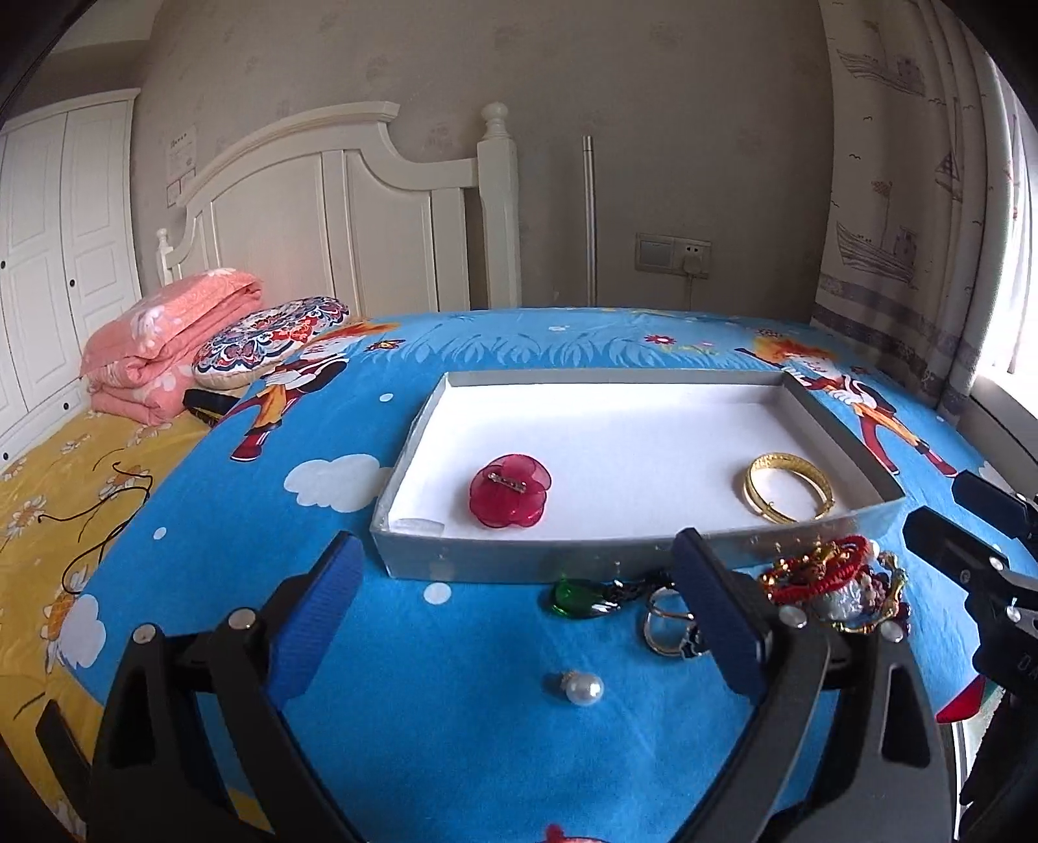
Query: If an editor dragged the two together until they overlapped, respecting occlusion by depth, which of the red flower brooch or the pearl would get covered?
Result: the red flower brooch
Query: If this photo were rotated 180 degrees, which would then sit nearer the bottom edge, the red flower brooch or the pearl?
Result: the red flower brooch
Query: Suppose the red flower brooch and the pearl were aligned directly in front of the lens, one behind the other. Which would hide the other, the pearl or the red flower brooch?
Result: the pearl
